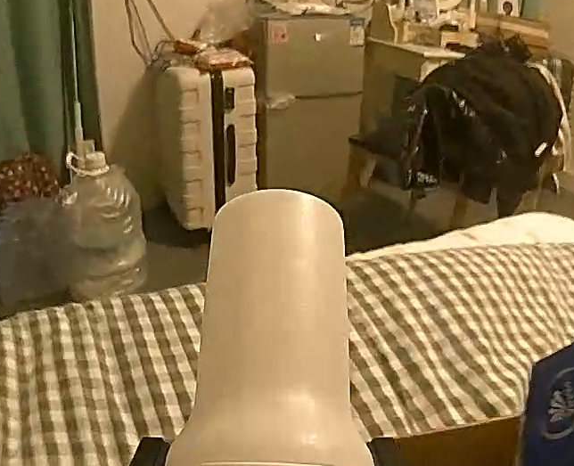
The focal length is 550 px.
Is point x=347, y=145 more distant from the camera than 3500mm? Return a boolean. False
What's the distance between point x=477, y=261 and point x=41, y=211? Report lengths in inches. 60.9
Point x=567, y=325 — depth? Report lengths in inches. 20.3
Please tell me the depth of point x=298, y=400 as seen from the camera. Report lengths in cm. 9.5
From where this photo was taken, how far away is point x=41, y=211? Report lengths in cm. 171.7
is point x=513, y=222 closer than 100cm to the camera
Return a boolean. True
